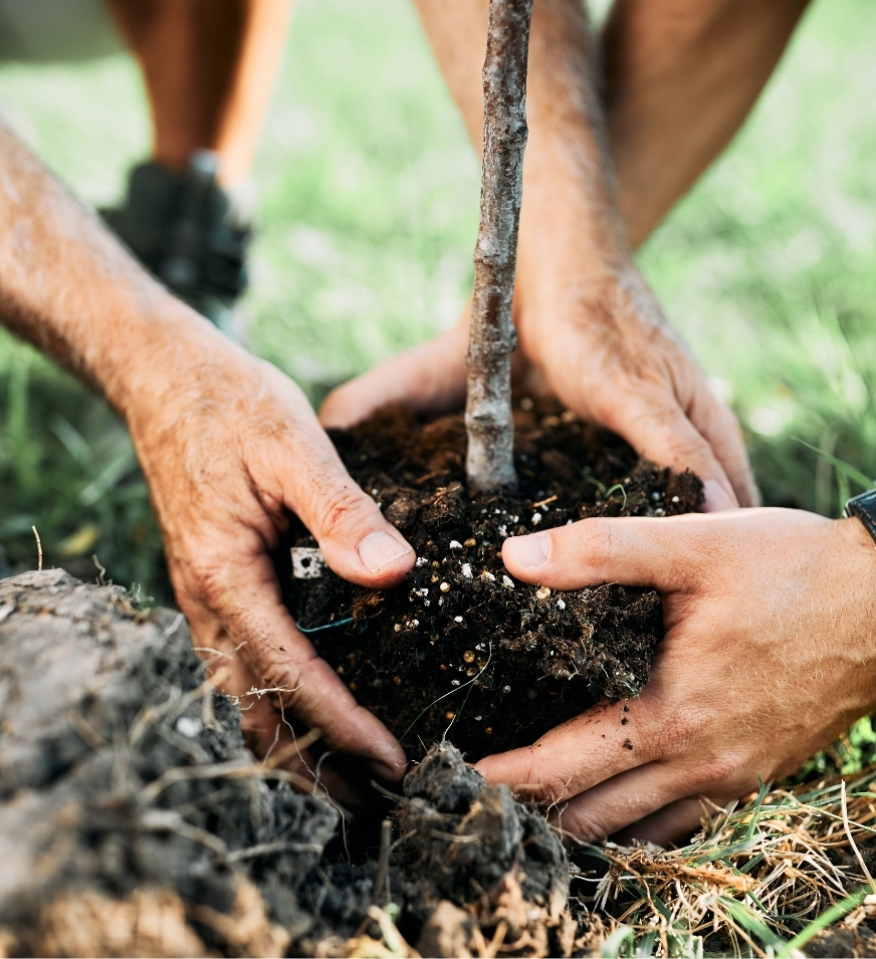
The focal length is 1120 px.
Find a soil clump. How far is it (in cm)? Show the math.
Position in the image: (469, 592)
Edge pixels: (340, 674), (689, 472)
Size in pixels = sqrt((689 - 340)^2 + (674 - 472)^2) = 403 px
True size ≈ 15.5 cm
Depth = focal length * true size / size in pixels = 1120 * 15.5 / 403 = 43.1 cm
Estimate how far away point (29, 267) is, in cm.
50.6
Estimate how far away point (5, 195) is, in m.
0.51
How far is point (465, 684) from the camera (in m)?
0.41
